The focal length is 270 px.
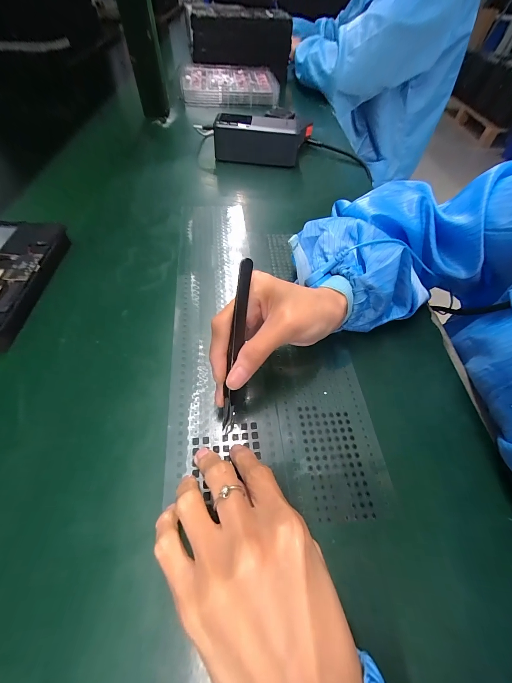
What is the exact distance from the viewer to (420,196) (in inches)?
9.53

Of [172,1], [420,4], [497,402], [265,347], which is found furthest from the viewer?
[172,1]

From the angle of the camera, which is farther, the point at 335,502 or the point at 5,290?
the point at 5,290

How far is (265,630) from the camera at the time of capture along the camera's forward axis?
0.338 feet

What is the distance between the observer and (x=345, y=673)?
0.101 meters

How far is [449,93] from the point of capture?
0.721m

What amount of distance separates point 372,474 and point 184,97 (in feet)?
2.488

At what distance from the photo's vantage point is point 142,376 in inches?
8.74

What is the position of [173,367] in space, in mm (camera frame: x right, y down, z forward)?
(-68, 22, 228)

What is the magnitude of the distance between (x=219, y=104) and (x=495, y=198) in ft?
1.969

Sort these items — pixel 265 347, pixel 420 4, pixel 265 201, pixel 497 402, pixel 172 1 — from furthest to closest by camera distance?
pixel 172 1
pixel 420 4
pixel 265 201
pixel 497 402
pixel 265 347

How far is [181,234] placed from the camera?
0.324m

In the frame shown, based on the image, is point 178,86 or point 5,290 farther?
point 178,86

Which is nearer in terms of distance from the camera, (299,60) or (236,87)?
(236,87)

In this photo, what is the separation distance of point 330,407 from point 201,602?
143 mm

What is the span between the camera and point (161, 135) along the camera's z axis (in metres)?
0.490

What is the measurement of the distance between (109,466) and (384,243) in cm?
26.2

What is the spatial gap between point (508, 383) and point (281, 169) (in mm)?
411

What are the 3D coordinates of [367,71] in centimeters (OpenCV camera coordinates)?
(24.9, -59.9, 60.6)

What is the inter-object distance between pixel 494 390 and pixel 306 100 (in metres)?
0.736

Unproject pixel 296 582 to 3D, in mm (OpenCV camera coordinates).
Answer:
(16, 96, 108)

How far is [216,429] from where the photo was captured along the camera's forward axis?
201 millimetres

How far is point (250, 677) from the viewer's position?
99mm
